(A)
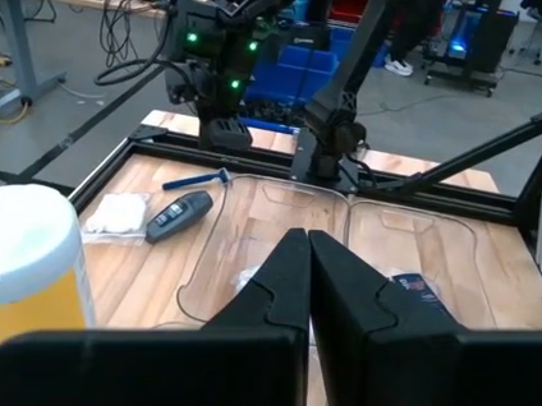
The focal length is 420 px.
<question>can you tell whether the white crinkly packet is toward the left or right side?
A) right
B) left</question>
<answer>B</answer>
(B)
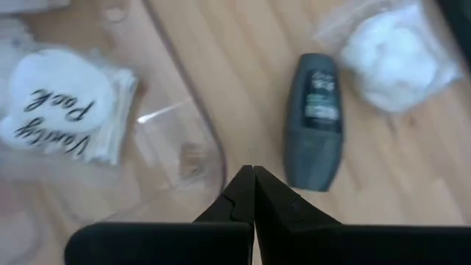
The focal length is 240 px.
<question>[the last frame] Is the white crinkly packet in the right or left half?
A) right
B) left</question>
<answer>A</answer>
